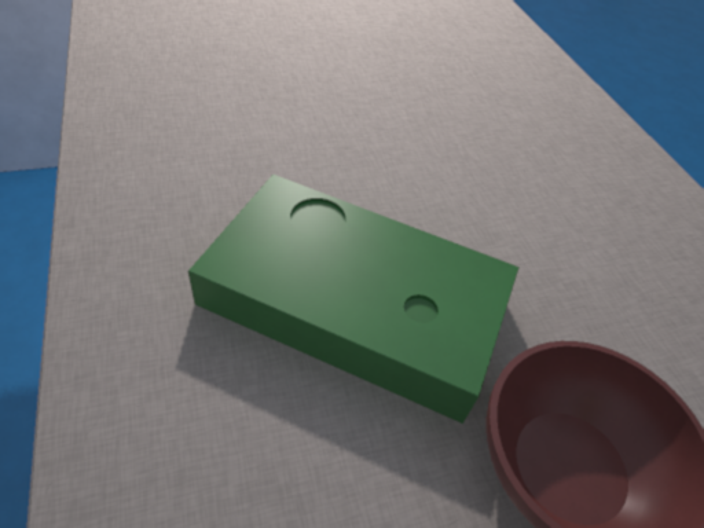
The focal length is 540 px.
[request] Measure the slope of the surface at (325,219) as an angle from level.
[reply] 0 deg
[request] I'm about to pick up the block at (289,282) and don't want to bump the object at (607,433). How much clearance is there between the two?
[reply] 0.6 cm
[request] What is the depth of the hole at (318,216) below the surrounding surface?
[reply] 0.4 cm
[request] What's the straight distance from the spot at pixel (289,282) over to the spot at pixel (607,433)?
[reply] 22.4 cm
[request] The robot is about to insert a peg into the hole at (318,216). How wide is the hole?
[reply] 4.1 cm
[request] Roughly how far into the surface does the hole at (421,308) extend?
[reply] 0.4 cm
